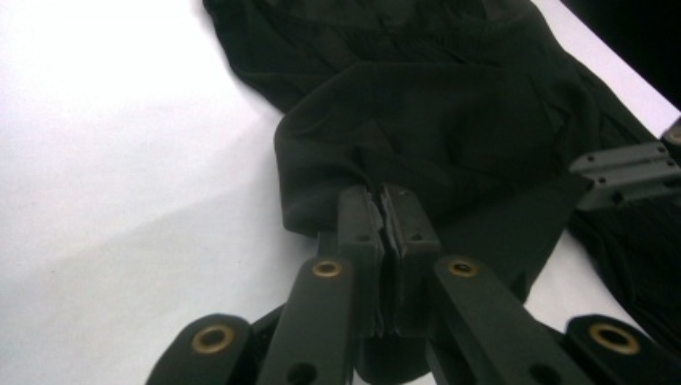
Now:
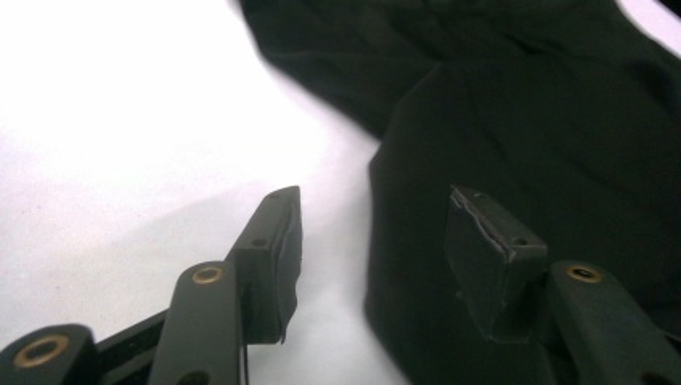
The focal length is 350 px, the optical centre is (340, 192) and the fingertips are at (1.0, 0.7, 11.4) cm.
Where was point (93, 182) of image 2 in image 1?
[82, 182]
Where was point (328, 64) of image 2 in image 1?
[289, 81]
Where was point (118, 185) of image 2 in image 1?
[103, 185]
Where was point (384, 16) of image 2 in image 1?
[343, 38]
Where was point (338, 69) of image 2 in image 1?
[298, 86]
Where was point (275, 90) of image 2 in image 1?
[238, 100]
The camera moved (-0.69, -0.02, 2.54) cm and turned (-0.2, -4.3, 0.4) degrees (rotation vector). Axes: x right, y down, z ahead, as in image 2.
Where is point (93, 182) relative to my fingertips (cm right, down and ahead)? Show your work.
Match in image 1: (82, 182)
Lens distortion: small
Without the rotation = (82, 182) rotated by (0.2, 4.3, -0.4) degrees = (120, 183)
Shift in x = 120 - 93 = 27 px
Pixels from centre = 120 - 340 = -220 px
Depth = (focal length * move right - pixels from centre * move ahead) / shift = (350 * (-0.69) - (-220) * 2.54) / 27 = (-241.5 - (-558.8)) / 27 = 317.3 / 27 = 11.8 cm
Right of the camera = (x - centre x) * depth / focal length = (93 - 340) * 11.8 / 350 = -8.3 cm
Down from the camera = (y - centre y) * depth / focal length = (182 - 192) * 11.8 / 350 = -0.3 cm
Offset = (right, down, depth) - fingertips = (-8.3, -0.3, 11.8) - (1.0, 0.7, 11.4) = (-9.3, -1.0, 0.4) cm
Between the fingers? no
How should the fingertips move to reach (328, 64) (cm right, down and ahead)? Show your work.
Match in image 1: (289, 81)
Lens distortion: small
Without the rotation = (289, 81) rotated by (0.2, 4.3, -0.4) degrees = (315, 81)
Shift in y = 81 - 64 = 17 px
Pixels from centre = 81 - 192 = -111 px
Depth = (focal length * move down - pixels from centre * move ahead) / shift = (350 * (-0.02) - (-111) * 2.54) / 17 = (-7 - (-281.94)) / 17 = 274.94 / 17 = 16.2 cm
Right of the camera = (x - centre x) * depth / focal length = (328 - 340) * 16.2 / 350 = -0.6 cm
Down from the camera = (y - centre y) * depth / focal length = (64 - 192) * 16.2 / 350 = -5.9 cm
Offset = (right, down, depth) - fingertips = (-0.6, -5.9, 16.2) - (1.0, 0.7, 11.4) = (-1.6, -6.6, 4.8) cm
Between the fingers? no
